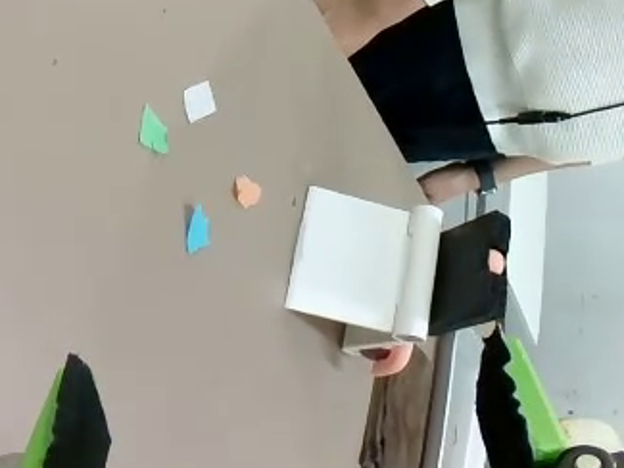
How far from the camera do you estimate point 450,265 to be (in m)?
0.53

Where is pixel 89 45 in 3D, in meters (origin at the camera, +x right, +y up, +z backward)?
(-0.112, 0.095, -0.327)

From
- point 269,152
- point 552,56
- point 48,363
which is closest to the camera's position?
point 48,363

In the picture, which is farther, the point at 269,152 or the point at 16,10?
the point at 269,152

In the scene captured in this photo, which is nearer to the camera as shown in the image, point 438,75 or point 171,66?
point 171,66

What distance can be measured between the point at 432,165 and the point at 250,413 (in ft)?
2.10

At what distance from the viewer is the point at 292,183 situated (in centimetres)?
52.4

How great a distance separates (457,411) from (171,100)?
762 mm

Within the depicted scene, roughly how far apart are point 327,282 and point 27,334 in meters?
0.27

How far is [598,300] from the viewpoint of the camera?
4.24 metres

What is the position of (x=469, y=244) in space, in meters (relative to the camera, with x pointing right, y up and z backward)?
(0.120, -0.009, -0.519)

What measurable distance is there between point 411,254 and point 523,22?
349mm

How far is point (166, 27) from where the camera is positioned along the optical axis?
0.38 metres

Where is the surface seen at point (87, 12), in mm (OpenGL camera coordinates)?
(-113, 111, -324)

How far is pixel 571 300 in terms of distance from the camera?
14.261 ft

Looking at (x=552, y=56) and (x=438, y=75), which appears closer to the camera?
(x=552, y=56)

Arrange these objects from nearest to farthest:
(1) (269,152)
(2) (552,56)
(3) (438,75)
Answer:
(1) (269,152), (2) (552,56), (3) (438,75)

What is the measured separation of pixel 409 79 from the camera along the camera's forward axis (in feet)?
2.74

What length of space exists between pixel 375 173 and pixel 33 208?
435mm

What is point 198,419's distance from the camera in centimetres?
41.6

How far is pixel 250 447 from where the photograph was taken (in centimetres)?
47.4

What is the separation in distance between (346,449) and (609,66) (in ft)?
1.65

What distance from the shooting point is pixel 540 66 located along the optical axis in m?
0.75
